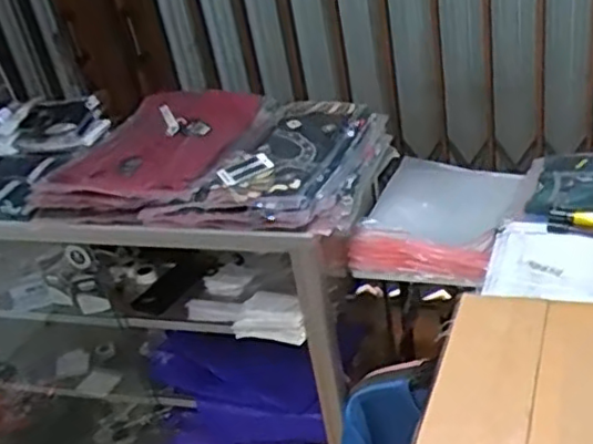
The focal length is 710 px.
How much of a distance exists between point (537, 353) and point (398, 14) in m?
1.678

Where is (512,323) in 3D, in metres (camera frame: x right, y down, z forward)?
(0.294, 0.138, 0.929)

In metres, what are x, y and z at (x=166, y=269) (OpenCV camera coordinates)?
(-0.275, 0.108, 1.586)

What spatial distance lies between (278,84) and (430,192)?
137.0 cm

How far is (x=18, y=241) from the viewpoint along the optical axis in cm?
144.0

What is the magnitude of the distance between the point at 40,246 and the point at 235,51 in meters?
1.556

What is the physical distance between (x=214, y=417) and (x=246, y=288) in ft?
1.025

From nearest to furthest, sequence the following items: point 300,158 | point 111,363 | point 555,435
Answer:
point 555,435, point 300,158, point 111,363

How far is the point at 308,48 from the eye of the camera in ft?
8.559

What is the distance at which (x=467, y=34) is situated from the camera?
221.3cm

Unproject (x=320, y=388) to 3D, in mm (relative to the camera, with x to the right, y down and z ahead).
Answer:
(47, 326, 1368)

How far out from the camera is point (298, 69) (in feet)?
8.535

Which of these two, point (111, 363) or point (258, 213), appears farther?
point (111, 363)

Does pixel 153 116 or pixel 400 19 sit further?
pixel 400 19

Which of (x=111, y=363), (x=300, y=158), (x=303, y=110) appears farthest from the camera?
(x=111, y=363)

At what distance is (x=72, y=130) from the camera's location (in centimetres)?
152.7

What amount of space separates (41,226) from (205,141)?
1.091 ft

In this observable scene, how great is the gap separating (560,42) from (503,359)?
1.561 meters

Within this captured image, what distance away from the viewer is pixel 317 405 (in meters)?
1.394

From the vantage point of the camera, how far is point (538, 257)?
1.080 meters

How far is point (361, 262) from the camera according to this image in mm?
1317

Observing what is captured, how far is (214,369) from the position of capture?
1.477 m

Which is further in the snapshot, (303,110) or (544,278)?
(303,110)
